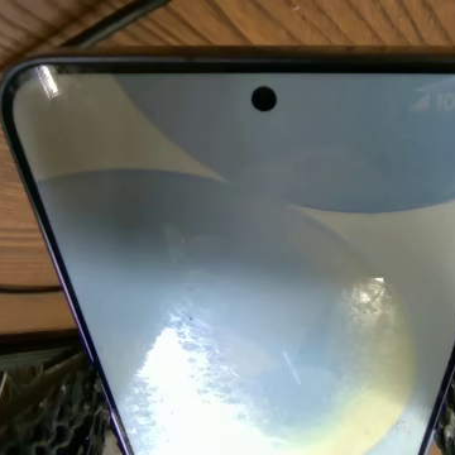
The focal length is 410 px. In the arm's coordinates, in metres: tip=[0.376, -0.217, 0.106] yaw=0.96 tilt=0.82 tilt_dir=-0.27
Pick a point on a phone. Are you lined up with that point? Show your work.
Phone: at (273, 187)
Where the gripper would land if lowered vertically: (277, 373)
Offset right in the picture ≈ 0.009 m
Offset up in the picture ≈ 0.042 m
Picture right, in the arm's axes = (cos(yaw), sin(yaw)) = (cos(0.96), sin(0.96)) = (0.574, 0.819)
Picture up, in the arm's axes = (-sin(yaw), cos(yaw)) = (-0.819, 0.574)
Move = offset right · picture right + offset up · picture up = 0.009 · (0.574, 0.819) + 0.042 · (-0.819, 0.574) = (-0.029, 0.031) m
New position = tip + move = (0.376, -0.217) + (-0.029, 0.031) = (0.347, -0.186) m
Distance to move = √((-0.029)² + 0.031²) = 0.042 m
Lined up (within 0.02 m)? 0.042 ≥ 0.02, so no
